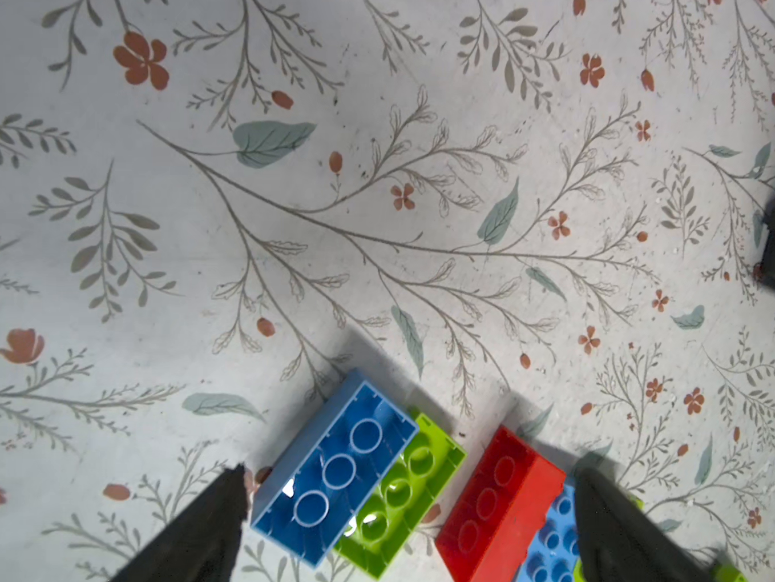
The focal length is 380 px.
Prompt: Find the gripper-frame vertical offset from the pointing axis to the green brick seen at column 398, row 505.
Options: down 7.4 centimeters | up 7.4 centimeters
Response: down 7.4 centimeters

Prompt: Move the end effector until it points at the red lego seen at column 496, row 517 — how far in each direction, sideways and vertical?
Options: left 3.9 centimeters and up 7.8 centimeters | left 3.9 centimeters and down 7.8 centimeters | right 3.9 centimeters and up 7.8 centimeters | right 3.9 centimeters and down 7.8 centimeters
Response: right 3.9 centimeters and down 7.8 centimeters

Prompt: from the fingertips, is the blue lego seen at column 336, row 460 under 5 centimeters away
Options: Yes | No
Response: No

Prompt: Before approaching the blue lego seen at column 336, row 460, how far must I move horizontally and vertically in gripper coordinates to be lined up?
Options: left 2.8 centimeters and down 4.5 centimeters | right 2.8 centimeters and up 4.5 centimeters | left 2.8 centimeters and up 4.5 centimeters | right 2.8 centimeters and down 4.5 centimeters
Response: left 2.8 centimeters and down 4.5 centimeters

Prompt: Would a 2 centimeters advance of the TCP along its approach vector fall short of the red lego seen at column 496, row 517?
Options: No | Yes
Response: Yes

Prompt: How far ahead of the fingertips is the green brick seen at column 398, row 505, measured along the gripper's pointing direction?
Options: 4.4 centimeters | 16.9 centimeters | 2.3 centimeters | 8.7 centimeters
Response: 4.4 centimeters

